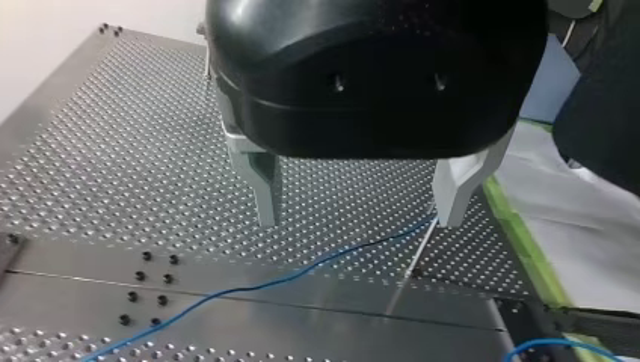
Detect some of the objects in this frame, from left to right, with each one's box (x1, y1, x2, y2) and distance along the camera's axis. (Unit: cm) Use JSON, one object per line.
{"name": "green tape", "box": [485, 176, 572, 306], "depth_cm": 68.3}
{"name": "blue cable", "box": [503, 338, 623, 362], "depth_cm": 58.2}

